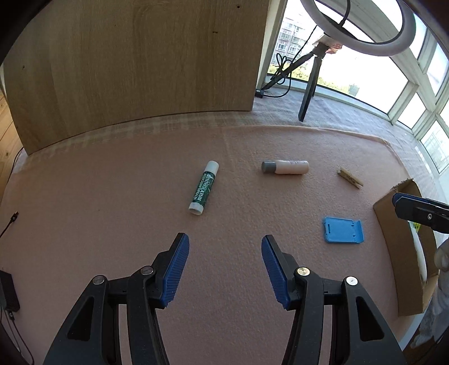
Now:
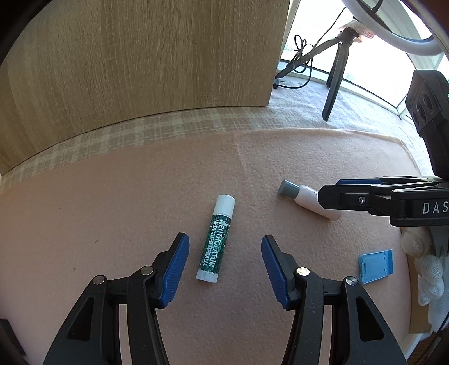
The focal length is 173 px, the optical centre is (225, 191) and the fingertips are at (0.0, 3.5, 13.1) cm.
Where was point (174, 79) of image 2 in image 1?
[183, 90]
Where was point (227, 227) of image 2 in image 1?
[211, 179]
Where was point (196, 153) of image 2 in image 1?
[195, 139]
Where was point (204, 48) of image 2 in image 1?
[203, 68]
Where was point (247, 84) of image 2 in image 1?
[234, 93]
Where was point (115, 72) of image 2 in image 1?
[141, 82]
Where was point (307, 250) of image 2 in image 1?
[272, 204]
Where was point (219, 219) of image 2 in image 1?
[207, 173]
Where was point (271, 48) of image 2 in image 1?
[251, 66]
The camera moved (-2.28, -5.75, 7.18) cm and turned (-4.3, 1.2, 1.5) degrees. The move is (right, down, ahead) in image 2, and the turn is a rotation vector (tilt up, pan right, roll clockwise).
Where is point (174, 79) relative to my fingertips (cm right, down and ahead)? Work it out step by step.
Same point in image 1: (183, 90)
Lens distortion: too large to triangulate
Estimated depth ≈ 16.5 cm
Right of the camera ≈ -5.9 cm
Down from the camera ≈ -13.1 cm
Offset = (right, down, depth) - fingertips = (-5.9, -13.1, 16.5) - (0.0, 3.5, 13.1) = (-5.9, -16.6, 3.4) cm
Between the fingers? no
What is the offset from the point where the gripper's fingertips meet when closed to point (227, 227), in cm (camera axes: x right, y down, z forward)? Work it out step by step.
Same point in image 1: (211, 179)
Lens distortion: small
With the camera's turn undone = (211, 179) rotated by (4.3, -1.2, -1.5) degrees = (207, 166)
Disparity in y = 166 - 227 = -61 px
Pixels from centre = 166 - 191 = -25 px
Depth = (focal length * move down - pixels from centre * move ahead) / disparity = (173 * (-5.75) - (-25) * 7.18) / (-61) = (-994.75 - (-179.5)) / (-61) = -815.25 / (-61) = 13.4 cm
Right of the camera = (x - centre x) * depth / focal length = (227 - 225) * 13.4 / 173 = 0.2 cm
Down from the camera = (y - centre y) * depth / focal length = (227 - 191) * 13.4 / 173 = 2.8 cm
Offset = (right, down, depth) - fingertips = (0.2, 2.8, 13.4) - (0.0, 3.5, 13.1) = (0.2, -0.7, 0.3) cm
Between the fingers? yes
